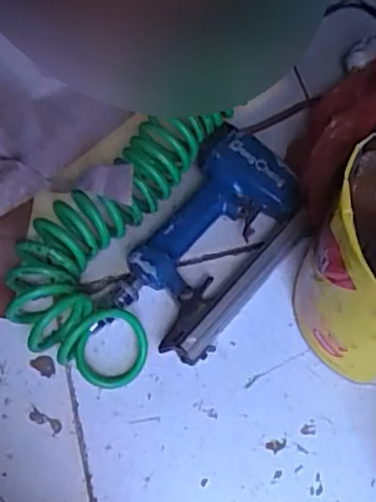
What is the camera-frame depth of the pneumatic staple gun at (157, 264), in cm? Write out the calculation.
Opposite edges: (295, 178), (159, 348)
True size across the line of sight ≈ 19.6 cm
Apparent size = √((295 - 159)² + (348 - 178)²) = 218 px
Focal length ≈ 640 px
Distance = focal length × true size / apparent size = 640 × 19.6 / 218 = 57.5 cm
